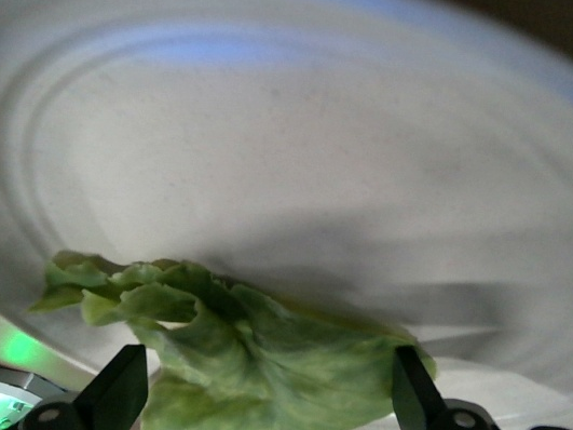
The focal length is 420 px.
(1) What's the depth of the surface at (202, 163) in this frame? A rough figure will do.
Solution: Around 9 centimetres.
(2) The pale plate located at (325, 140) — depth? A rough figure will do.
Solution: Around 8 centimetres.
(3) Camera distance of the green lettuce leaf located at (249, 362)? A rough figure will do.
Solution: Estimated at 14 centimetres.
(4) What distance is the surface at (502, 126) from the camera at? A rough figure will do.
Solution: Around 7 centimetres.
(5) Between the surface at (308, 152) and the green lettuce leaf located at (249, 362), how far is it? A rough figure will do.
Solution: Looks like 9 centimetres.
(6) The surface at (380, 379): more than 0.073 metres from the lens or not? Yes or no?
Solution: Yes
